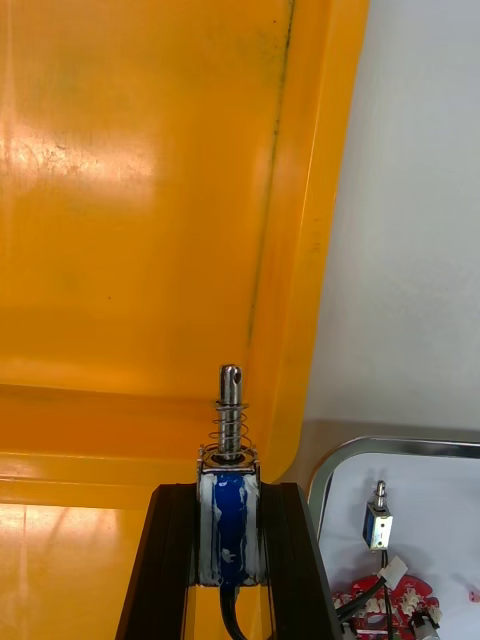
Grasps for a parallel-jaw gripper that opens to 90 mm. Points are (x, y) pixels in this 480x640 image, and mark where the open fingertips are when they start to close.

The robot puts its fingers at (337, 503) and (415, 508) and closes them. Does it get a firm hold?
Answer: Yes

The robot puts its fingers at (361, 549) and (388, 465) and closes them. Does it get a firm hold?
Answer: Yes

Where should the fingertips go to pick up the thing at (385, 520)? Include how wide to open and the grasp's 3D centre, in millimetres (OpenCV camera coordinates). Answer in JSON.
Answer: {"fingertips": [[353, 508], [398, 508]], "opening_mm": 35, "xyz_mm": [108, 147, 289]}

